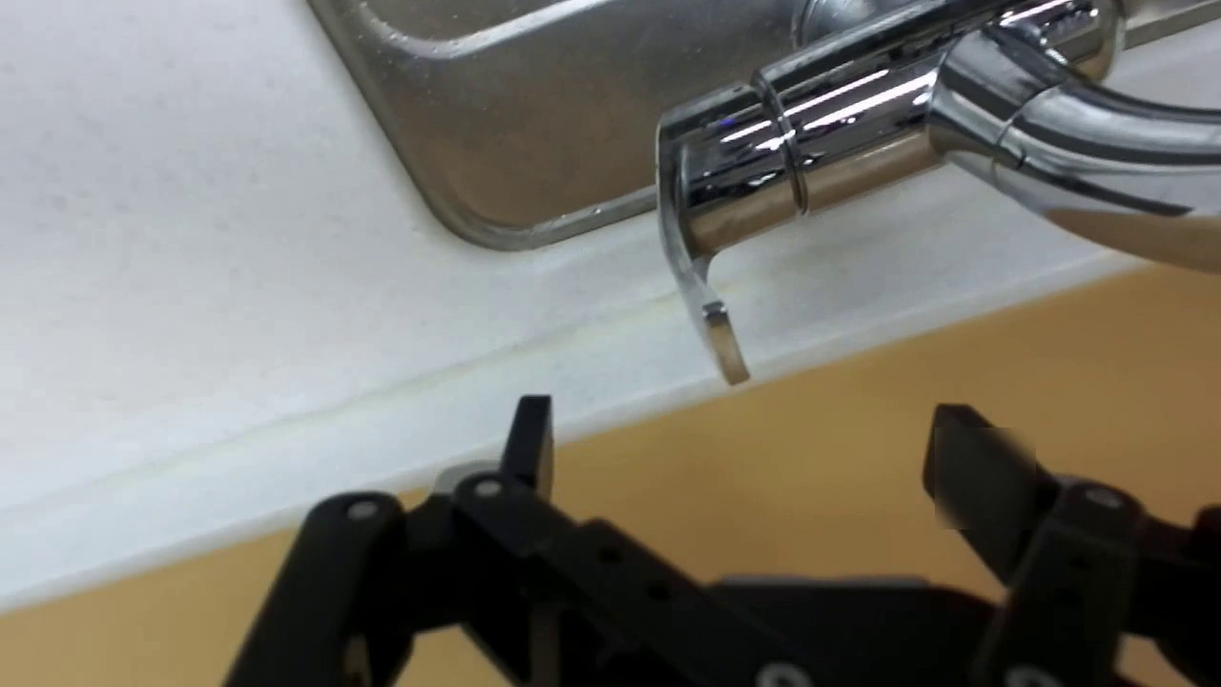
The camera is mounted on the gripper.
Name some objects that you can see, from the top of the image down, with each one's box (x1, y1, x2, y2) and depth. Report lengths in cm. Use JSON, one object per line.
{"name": "chrome faucet", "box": [657, 0, 1221, 384], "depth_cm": 18.3}
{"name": "stainless steel sink", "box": [310, 0, 1221, 250], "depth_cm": 27.8}

